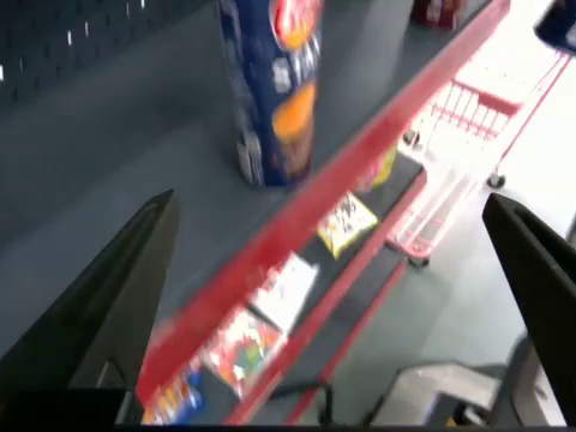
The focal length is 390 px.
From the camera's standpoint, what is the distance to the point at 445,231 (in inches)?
51.84

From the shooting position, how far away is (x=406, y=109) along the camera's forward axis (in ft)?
1.421

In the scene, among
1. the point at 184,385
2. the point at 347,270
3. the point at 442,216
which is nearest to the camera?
the point at 184,385

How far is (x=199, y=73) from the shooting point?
44.7cm

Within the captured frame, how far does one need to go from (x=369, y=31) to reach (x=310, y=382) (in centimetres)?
84.5

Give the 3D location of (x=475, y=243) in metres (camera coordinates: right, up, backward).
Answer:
(0.674, -0.097, -1.372)

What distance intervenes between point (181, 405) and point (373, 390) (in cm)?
66.0

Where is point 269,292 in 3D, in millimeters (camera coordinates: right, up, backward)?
(-31, -137, -704)

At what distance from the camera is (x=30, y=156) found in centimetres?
37.9

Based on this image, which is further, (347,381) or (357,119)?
(347,381)

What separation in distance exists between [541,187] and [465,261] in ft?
1.825

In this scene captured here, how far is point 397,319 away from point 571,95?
1.633 m

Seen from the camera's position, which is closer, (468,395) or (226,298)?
(226,298)

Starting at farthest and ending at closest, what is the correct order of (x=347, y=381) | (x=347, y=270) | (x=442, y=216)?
(x=442, y=216) > (x=347, y=381) > (x=347, y=270)

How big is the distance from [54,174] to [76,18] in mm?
177

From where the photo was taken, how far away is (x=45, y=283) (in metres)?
0.304

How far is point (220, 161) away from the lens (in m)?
0.370

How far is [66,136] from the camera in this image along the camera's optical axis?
0.394 m

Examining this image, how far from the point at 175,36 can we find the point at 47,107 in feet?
0.555

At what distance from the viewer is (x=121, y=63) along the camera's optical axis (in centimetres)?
45.8

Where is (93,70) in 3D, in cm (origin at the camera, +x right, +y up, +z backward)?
(-21.7, 16.3, -45.2)

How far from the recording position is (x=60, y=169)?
0.369 meters

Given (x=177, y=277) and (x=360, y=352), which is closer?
(x=177, y=277)
